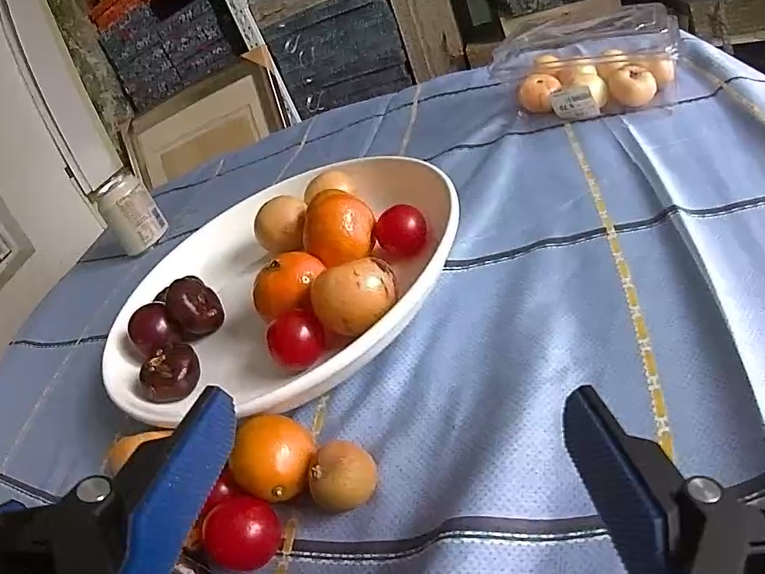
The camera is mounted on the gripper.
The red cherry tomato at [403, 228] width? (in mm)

30 millimetres

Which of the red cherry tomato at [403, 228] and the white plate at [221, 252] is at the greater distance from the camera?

The white plate

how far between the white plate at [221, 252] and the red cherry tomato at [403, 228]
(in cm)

18.5 centimetres

